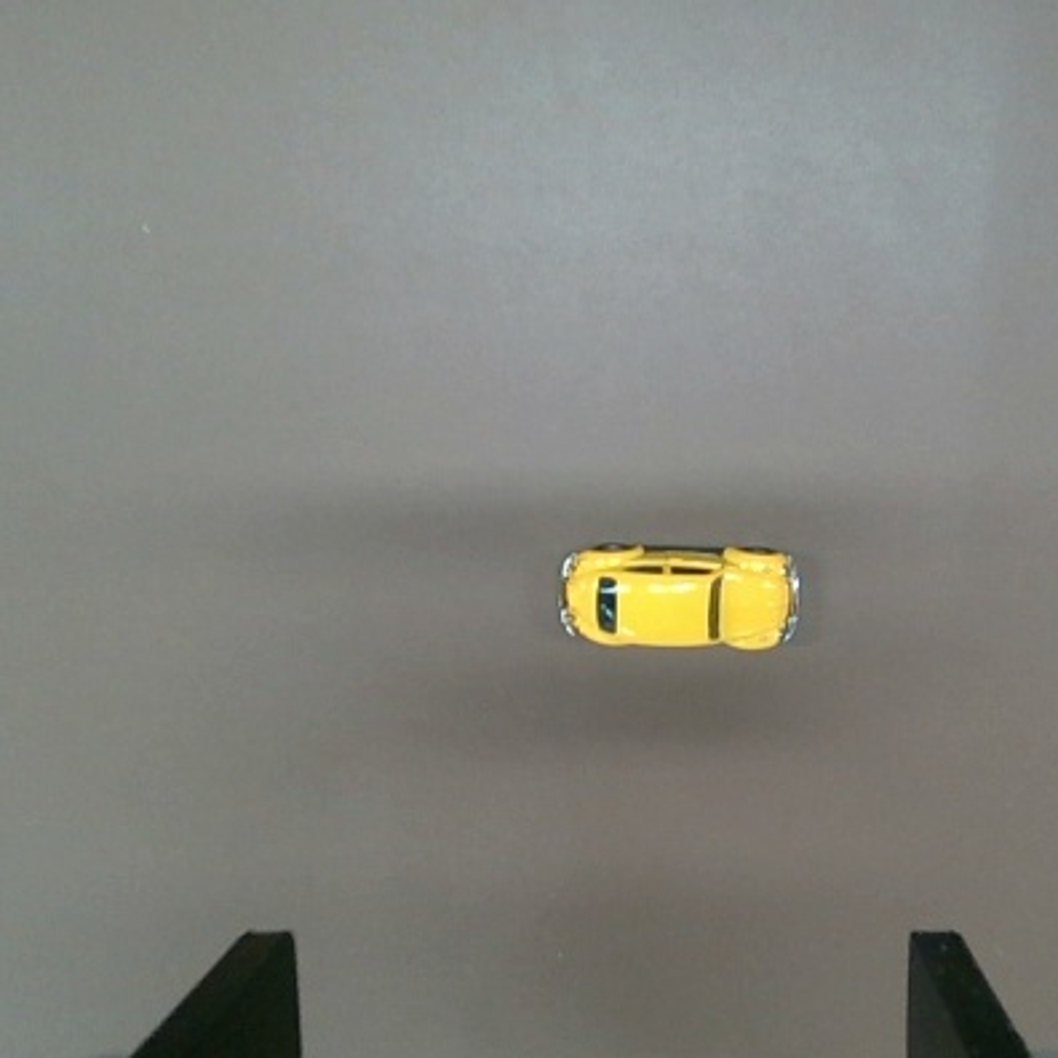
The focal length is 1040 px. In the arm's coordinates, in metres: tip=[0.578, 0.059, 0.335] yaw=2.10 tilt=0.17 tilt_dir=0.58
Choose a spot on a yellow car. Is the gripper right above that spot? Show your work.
Yellow car: at (666, 597)
Where the gripper would land: (641, 511)
Error right in the image ~ 0.011 m
Error up in the image ~ -0.033 m
Image right, in the arm's axes = (cos(yaw), sin(yaw)) = (cos(2.10), sin(2.10)) = (-0.505, 0.863)
Image up, in the arm's axes = (-sin(yaw), cos(yaw)) = (-0.863, -0.505)
Move = error right * image right + error up * image up = 0.011 * (-0.505, 0.863) + (-0.033) * (-0.863, -0.505) = (0.023, 0.026) m
Goal = tip + move = (0.578, 0.059) + (0.023, 0.026) = (0.601, 0.085) m
Length of the move = sqrt(0.023**2 + 0.026**2) = 0.035 m
Lined up (within 0.02 m)? 0.035 >= 0.02, so no
